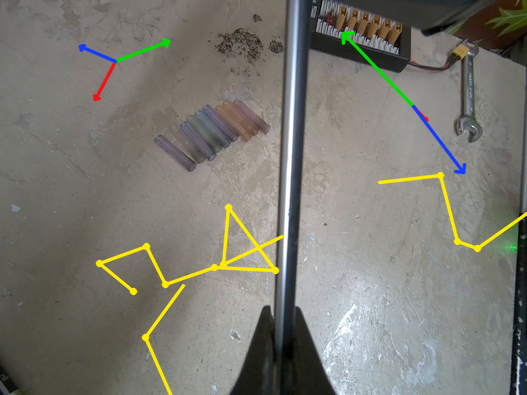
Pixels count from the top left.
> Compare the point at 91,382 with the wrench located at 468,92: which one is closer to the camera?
The point at 91,382
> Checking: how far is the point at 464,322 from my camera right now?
Approximately 20.0 cm
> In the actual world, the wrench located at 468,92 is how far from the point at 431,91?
Approximately 4.8 cm
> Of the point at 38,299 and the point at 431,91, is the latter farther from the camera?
Yes
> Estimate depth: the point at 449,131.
Approximately 25.2 cm
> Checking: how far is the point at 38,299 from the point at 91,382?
Approximately 7.8 cm
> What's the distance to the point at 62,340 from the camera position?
Approximately 19.2 cm
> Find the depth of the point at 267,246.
Approximately 21.4 cm
